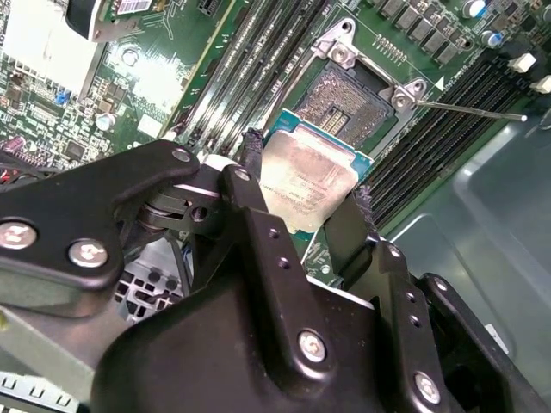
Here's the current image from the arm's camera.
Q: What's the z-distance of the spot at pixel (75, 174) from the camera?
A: 7.6 cm
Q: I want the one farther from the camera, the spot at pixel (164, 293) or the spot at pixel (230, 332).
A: the spot at pixel (164, 293)
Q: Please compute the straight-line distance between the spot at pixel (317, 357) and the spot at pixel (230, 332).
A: 1.7 cm
